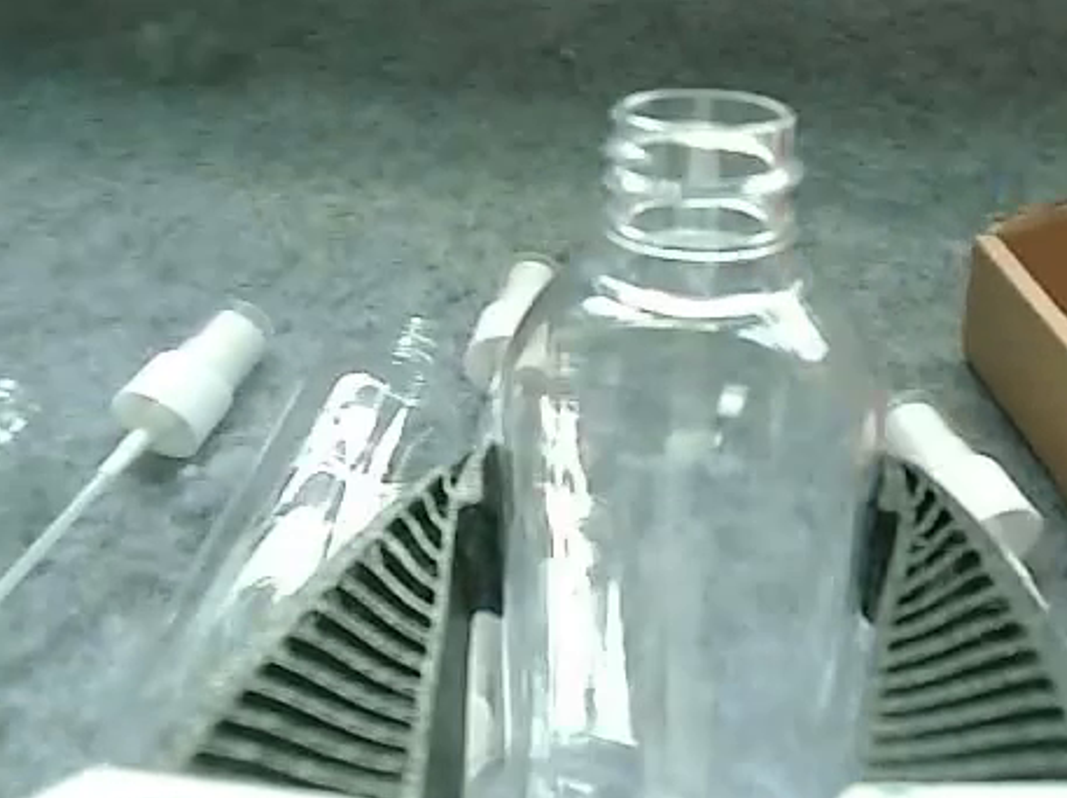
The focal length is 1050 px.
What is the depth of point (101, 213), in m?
0.343
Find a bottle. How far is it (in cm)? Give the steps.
Location: (694, 416)
Endpoints: (510, 464), (869, 464)
Size in the image = 869 - 510 = 359 px
Physical size ~ 3.8 cm
Depth = focal length * physical size / size in the image = 1050 * 3.8 / 359 = 11.1 cm
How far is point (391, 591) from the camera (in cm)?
9.5
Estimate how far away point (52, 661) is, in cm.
22.7
